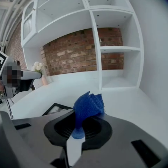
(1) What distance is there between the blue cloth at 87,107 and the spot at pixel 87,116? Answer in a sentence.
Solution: The straight-line distance between the blue cloth at 87,107 and the spot at pixel 87,116 is 1.4 cm.
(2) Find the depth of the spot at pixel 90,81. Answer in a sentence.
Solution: The spot at pixel 90,81 appears at a camera distance of 50.3 cm.
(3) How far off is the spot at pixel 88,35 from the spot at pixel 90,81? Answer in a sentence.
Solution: Going straight from the spot at pixel 90,81 to the spot at pixel 88,35 covers 48.9 cm.
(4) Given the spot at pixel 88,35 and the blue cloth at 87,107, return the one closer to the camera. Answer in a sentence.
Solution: Comparing how far the spot at pixel 88,35 and the blue cloth at 87,107 are from the camera, the nearer is the blue cloth at 87,107.
